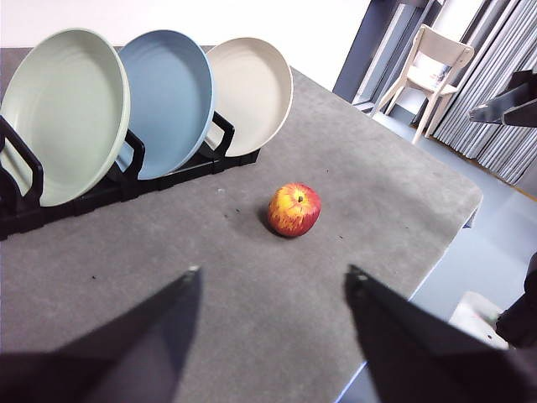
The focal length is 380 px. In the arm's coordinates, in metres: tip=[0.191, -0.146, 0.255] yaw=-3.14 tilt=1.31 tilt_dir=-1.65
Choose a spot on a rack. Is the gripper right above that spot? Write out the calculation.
Rack: pixel (23, 214)
Spot straight below the gripper: below the picture
Gap right in the picture ≈ -0.211 m
Gap up in the picture ≈ 0.228 m
Picture right, in the arm's axes = (cos(yaw), sin(yaw)) = (cos(-3.14), sin(-3.14)) = (-1.000, -0.002)
Picture up, in the arm's axes = (-sin(yaw), cos(yaw)) = (0.002, -1.000)
Move = gap right × picture right + gap up × picture up = -0.211 × (-1.000, -0.002) + 0.228 × (0.002, -1.000) = (0.211, -0.228) m
New position = tip + move = (0.191, -0.146) + (0.211, -0.228) = (0.402, -0.374) m
Length of the move = √(0.211² + (-0.228)²) = 0.311 m
Lined up (within 0.02 m)? 0.311 ≥ 0.02, so no
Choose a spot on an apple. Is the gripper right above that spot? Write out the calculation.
Apple: pixel (295, 203)
Spot straight below the gripper: below the picture
Gap right in the picture ≈ 0.088 m
Gap up in the picture ≈ 0.323 m
Picture right, in the arm's axes = (cos(yaw), sin(yaw)) = (cos(-3.14), sin(-3.14)) = (-1.000, -0.002)
Picture up, in the arm's axes = (-sin(yaw), cos(yaw)) = (0.002, -1.000)
Move = gap right × picture right + gap up × picture up = 0.088 × (-1.000, -0.002) + 0.323 × (0.002, -1.000) = (-0.087, -0.323) m
New position = tip + move = (0.191, -0.146) + (-0.087, -0.323) = (0.104, -0.469) m
Length of the move = √((-0.087)² + (-0.323)²) = 0.335 m
Lined up (within 0.02 m)? 0.335 ≥ 0.02, so no
